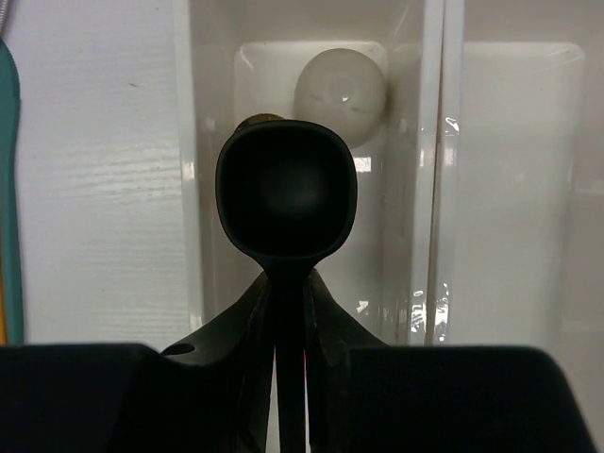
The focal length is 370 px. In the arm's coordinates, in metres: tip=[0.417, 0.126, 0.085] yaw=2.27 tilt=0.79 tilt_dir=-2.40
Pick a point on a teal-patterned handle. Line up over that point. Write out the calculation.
Teal-patterned handle: at (15, 307)
Where the gripper would land: (290, 277)
Offset right in the image: about -0.166 m
Offset up in the image: about -0.030 m
Image right, in the arm's axes = (cos(yaw), sin(yaw)) = (cos(2.27), sin(2.27)) = (-0.644, 0.765)
Image up, in the arm's axes = (-sin(yaw), cos(yaw)) = (-0.765, -0.644)
Move = offset right * image right + offset up * image up = -0.166 * (-0.644, 0.765) + (-0.030) * (-0.765, -0.644) = (0.130, -0.108) m
Goal = tip + move = (0.417, 0.126) + (0.130, -0.108) = (0.547, 0.018) m
Length of the move = sqrt(0.130^2 + (-0.108)^2) = 0.169 m
Already lined up (within 0.02 m)? 0.169 >= 0.02, so no
